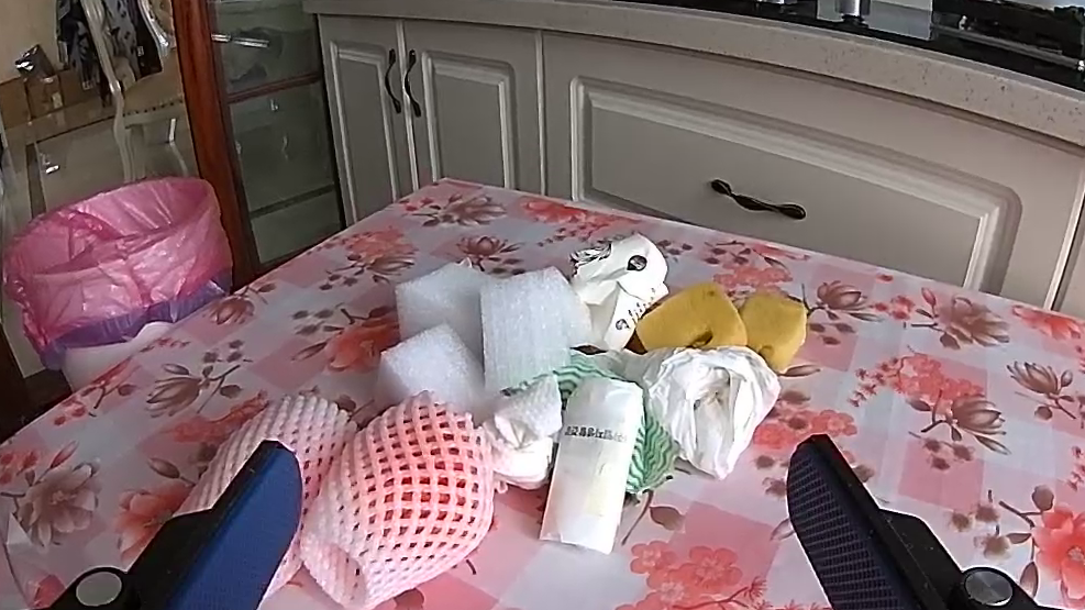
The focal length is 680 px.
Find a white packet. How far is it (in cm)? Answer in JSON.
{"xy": [593, 469], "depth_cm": 34.2}
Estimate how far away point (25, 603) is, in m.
0.281
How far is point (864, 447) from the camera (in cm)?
39.2
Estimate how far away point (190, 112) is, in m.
1.424
